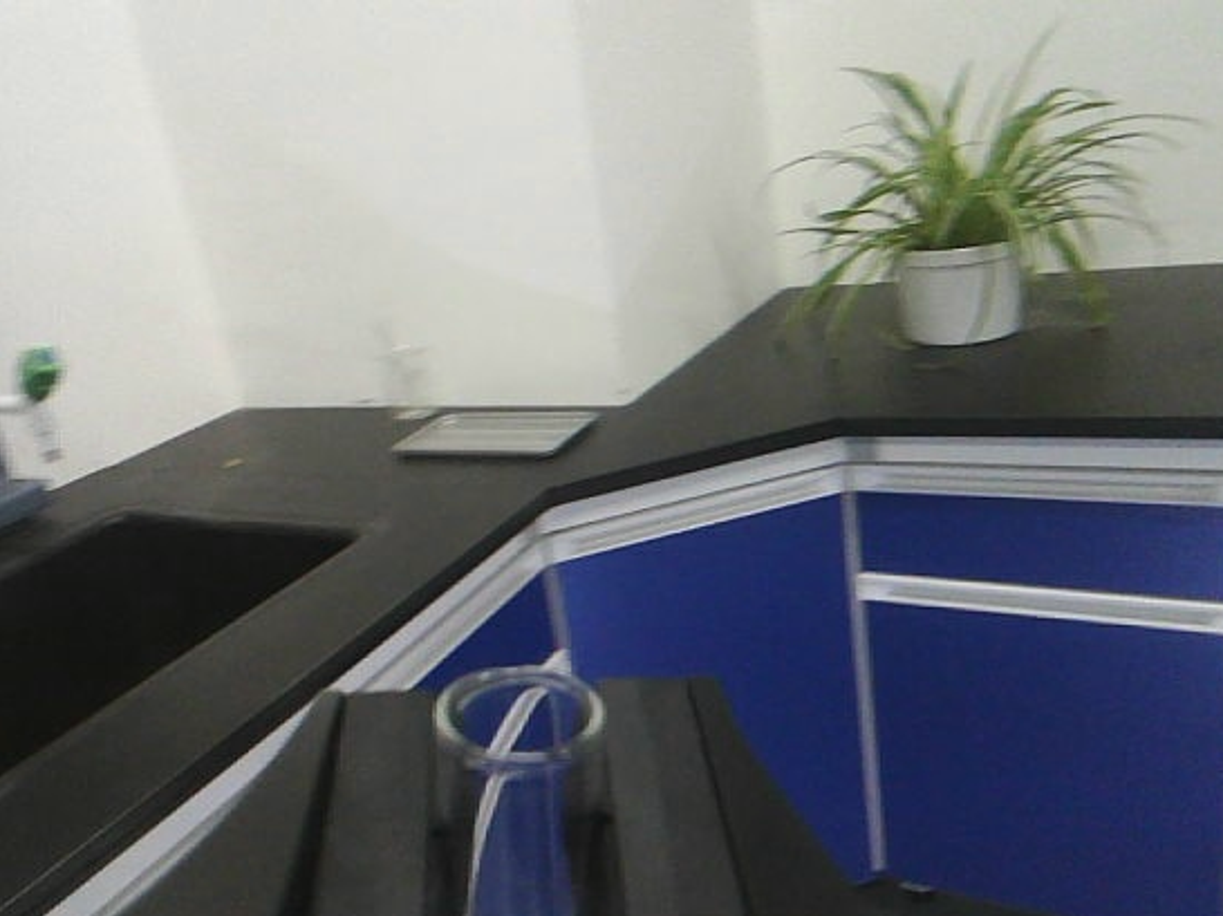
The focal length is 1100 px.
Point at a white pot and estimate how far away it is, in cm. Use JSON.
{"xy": [962, 296], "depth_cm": 142.8}
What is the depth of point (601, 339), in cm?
143.1
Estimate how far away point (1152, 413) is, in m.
1.118
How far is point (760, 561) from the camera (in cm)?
132.6
